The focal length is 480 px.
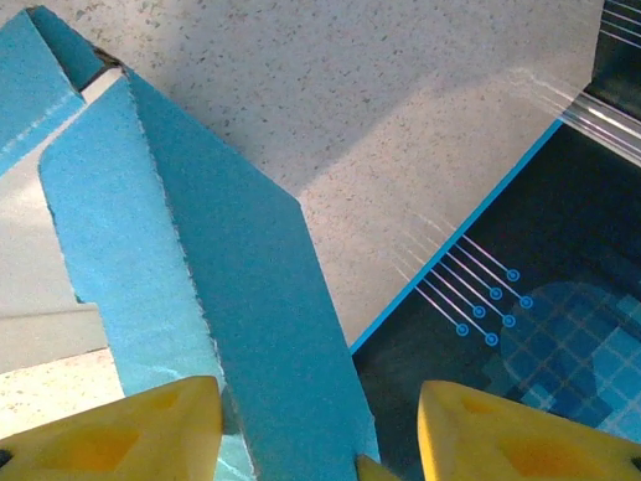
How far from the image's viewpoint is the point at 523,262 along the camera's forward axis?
723mm

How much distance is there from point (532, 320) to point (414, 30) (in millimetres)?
510

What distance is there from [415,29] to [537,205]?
1.605 ft

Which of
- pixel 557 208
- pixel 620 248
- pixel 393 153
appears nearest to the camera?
pixel 393 153

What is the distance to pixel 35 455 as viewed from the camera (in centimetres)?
6.3

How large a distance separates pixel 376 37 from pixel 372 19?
1.6 cm

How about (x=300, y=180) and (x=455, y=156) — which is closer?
(x=300, y=180)

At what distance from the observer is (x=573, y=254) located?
0.698m

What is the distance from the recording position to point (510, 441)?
2.77 inches

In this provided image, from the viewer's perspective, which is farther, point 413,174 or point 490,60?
point 413,174

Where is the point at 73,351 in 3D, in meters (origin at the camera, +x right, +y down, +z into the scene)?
(-0.161, 0.072, 0.313)

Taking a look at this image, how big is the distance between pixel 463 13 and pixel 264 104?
0.600 feet

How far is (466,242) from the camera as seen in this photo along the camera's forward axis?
2.506ft

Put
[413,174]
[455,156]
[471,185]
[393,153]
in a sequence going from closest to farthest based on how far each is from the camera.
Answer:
1. [393,153]
2. [413,174]
3. [455,156]
4. [471,185]

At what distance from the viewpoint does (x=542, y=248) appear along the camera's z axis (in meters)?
0.717

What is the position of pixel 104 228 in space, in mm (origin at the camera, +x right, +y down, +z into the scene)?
(-53, -3, 117)

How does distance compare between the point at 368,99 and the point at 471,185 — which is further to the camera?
the point at 471,185

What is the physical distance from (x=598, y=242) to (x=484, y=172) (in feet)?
0.707

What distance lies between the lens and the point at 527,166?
754 millimetres

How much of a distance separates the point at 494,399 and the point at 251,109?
0.771ft

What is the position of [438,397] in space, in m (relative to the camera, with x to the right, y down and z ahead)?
(0.020, 0.026, 0.081)

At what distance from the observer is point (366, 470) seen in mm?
181

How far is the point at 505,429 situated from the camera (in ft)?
0.232
